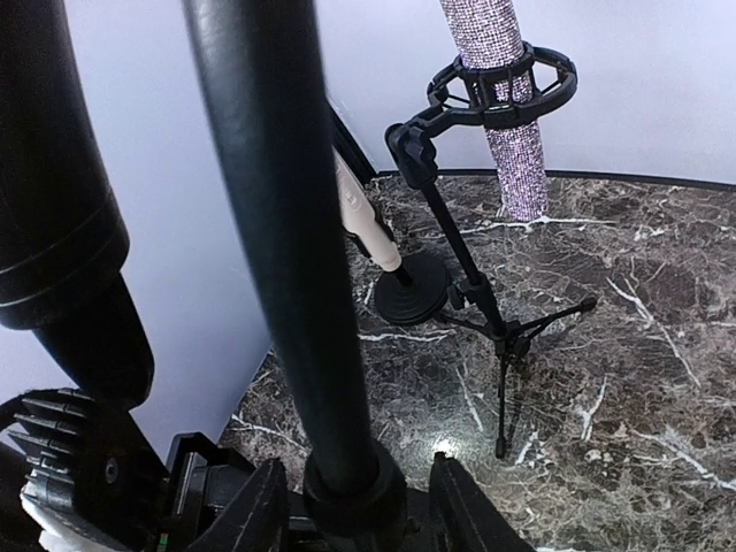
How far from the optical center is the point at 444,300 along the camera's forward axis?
19.80 inches

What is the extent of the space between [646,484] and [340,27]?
693 mm

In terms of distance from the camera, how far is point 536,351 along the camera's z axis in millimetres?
404

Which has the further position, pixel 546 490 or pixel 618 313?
pixel 618 313

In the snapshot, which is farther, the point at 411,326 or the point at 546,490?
the point at 411,326

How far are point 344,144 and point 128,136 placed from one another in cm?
41.1

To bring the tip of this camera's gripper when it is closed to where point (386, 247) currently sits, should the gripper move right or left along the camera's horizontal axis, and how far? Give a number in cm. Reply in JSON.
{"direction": "right", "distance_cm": 3.0}

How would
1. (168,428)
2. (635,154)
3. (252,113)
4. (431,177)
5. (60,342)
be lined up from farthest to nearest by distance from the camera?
(168,428) > (635,154) > (431,177) > (60,342) > (252,113)

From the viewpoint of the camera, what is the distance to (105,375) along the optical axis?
6.7 centimetres

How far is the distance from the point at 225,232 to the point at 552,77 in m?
0.527

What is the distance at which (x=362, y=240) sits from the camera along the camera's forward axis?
0.388 m

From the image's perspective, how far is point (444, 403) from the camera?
42.7cm

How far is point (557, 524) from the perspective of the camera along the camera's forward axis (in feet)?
0.945

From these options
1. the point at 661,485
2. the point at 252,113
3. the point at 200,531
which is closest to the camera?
the point at 252,113

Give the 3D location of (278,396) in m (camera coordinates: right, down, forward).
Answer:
(-0.116, 0.176, 0.556)

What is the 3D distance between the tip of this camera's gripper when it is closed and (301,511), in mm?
52

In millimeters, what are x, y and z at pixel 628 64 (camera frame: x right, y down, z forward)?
(324, -253, 347)

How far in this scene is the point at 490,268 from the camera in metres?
0.501

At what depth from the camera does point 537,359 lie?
1.309 ft

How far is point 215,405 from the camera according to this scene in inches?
24.12

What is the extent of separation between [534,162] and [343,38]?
1.413 feet

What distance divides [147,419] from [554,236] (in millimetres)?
644

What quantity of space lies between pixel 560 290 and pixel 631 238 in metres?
0.121

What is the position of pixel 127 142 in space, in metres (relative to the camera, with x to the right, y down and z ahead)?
(-0.315, -0.184, 0.455)

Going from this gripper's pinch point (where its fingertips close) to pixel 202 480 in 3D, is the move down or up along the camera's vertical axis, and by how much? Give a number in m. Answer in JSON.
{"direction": "down", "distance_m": 0.029}

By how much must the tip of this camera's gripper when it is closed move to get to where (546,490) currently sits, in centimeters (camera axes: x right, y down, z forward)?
(18.3, 15.5, 22.0)
